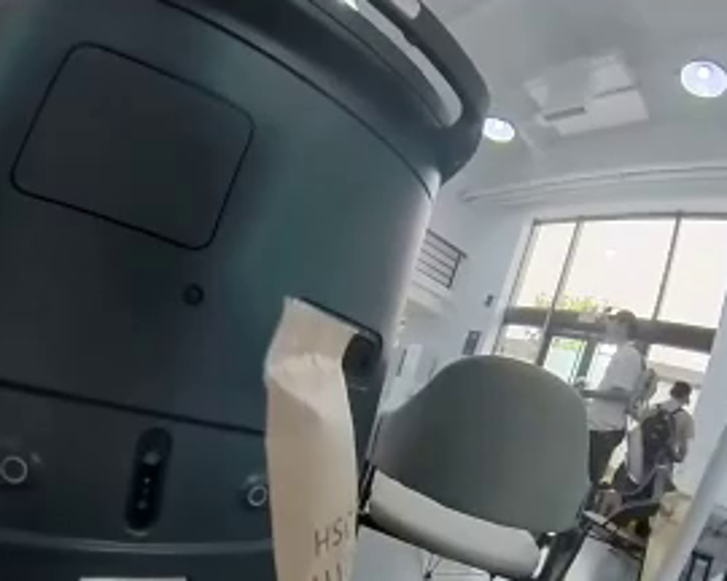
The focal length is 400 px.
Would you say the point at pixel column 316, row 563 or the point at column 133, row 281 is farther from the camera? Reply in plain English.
Looking at the point at pixel column 316, row 563 and the point at column 133, row 281, the one further back is the point at column 133, row 281.
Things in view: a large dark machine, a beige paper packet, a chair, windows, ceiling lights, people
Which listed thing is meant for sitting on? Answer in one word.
Chair
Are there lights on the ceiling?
Yes, there are.
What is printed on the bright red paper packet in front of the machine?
The packet is beige rather than red, and the visible dark lettering on it seems to start with "HS".
